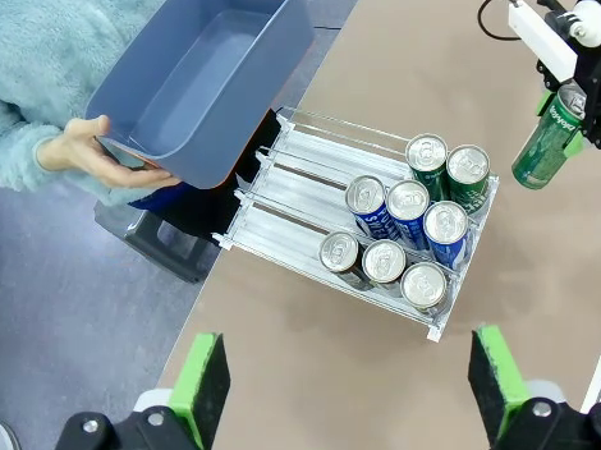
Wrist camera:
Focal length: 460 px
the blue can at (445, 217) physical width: 46 mm
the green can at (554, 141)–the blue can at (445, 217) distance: 149 mm
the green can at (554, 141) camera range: 457 mm
